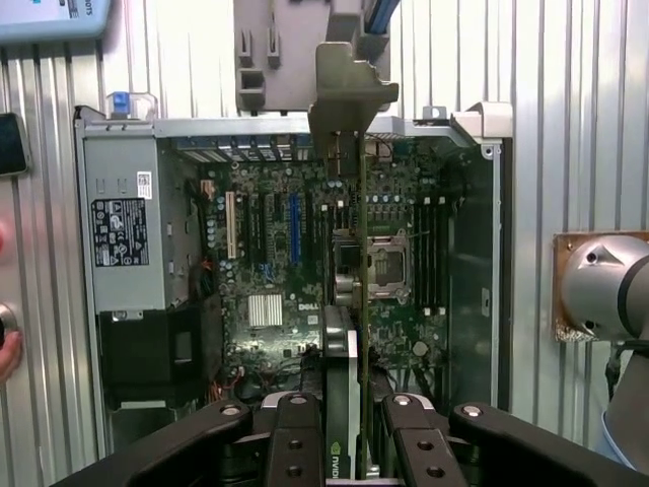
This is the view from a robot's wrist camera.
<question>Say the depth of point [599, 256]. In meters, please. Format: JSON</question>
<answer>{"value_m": 0.534}</answer>
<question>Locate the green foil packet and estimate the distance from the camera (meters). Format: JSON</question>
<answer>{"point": null, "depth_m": null}</answer>
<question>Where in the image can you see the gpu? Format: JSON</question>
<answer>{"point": [344, 355]}</answer>
